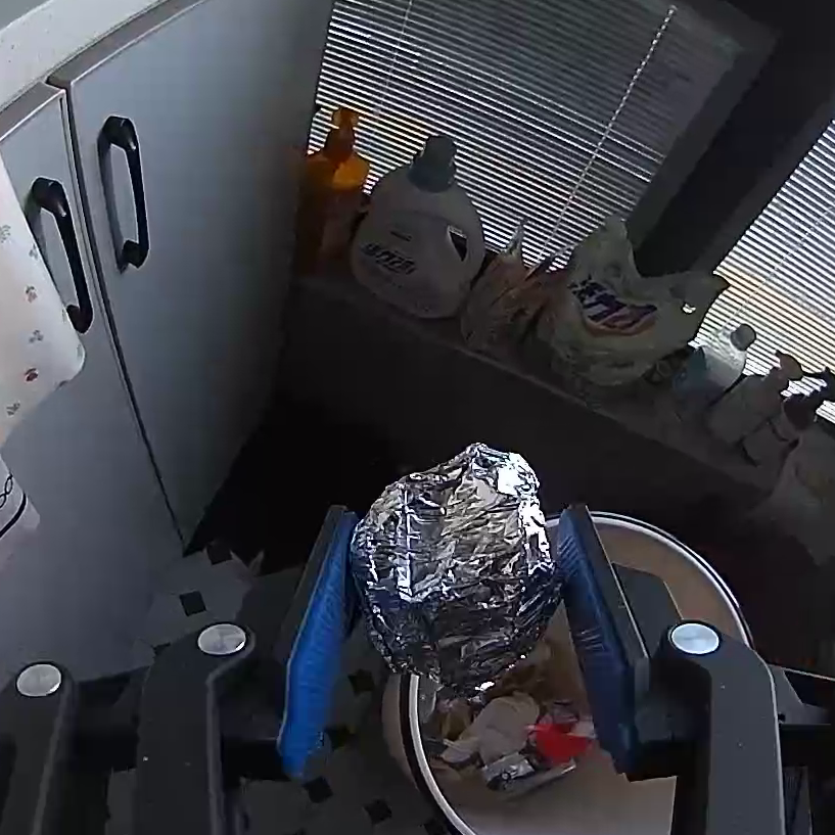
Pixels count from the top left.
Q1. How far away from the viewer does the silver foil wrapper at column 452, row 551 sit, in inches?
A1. 4 inches, roughly.

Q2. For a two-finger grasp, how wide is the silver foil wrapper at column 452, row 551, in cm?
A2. Something like 3 centimetres.

